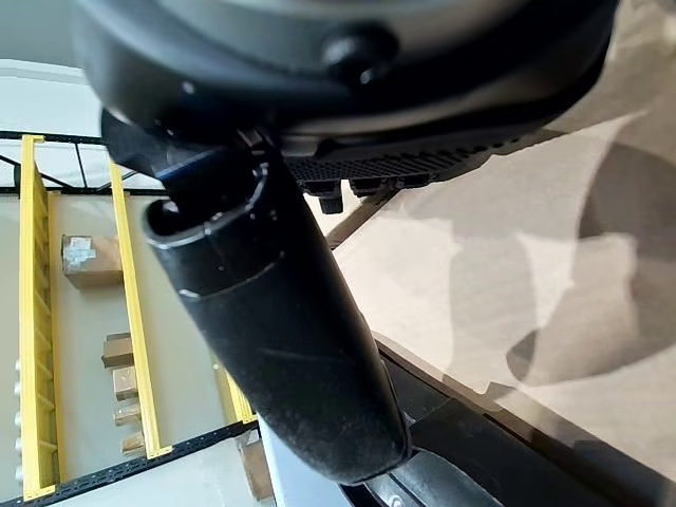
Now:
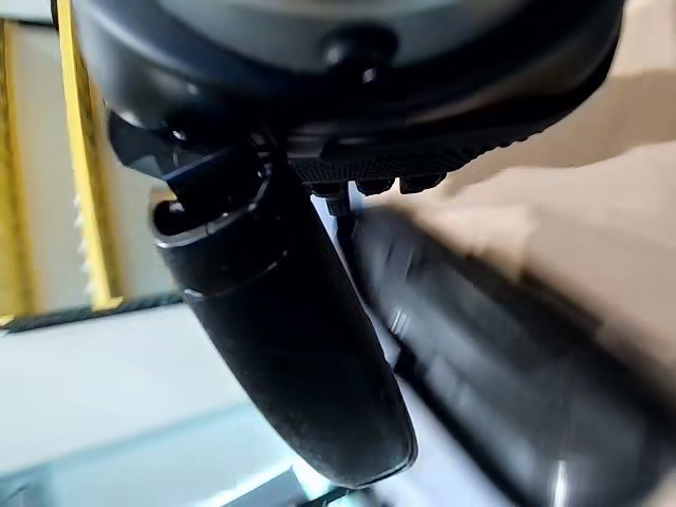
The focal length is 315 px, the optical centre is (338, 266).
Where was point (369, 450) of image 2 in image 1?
on the gripper
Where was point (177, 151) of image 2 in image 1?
on the gripper
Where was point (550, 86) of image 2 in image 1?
on the gripper
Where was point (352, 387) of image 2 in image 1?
on the gripper
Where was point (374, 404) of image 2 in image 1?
on the gripper
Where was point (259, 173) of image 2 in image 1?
on the gripper
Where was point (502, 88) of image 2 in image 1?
on the gripper
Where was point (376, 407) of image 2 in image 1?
on the gripper
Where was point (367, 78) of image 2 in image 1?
on the gripper
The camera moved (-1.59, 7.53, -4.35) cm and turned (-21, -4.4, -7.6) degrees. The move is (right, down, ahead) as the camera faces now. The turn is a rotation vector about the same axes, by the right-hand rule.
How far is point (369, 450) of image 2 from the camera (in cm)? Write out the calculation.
Same point in image 1: it moves with the camera, so can't triangulate
Estimated depth: about 7.8 cm
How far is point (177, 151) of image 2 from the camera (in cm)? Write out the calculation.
Same point in image 1: it moves with the camera, so can't triangulate
Estimated depth: about 5.4 cm
